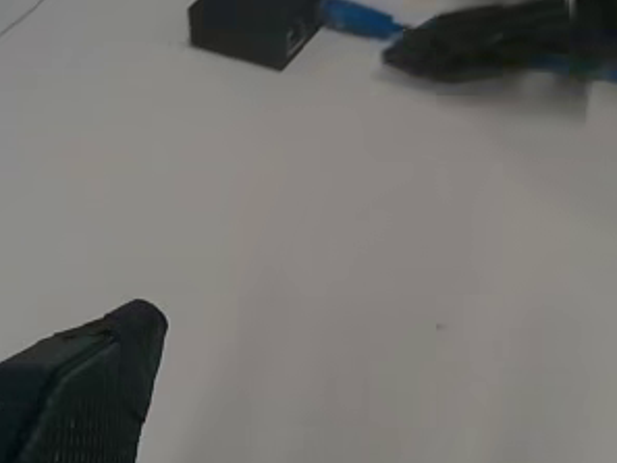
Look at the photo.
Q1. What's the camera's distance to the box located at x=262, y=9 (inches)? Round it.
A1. Roughly 14 inches.

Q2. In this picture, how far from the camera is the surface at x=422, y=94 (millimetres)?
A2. 322 millimetres, roughly.

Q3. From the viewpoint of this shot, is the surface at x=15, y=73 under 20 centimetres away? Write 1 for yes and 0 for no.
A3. 0

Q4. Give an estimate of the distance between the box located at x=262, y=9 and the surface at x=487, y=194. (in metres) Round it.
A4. Roughly 0.13 metres.

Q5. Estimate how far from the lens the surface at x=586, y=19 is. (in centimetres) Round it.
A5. 30 centimetres or so.

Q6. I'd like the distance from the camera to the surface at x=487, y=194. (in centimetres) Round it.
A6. Depth: 28 centimetres.

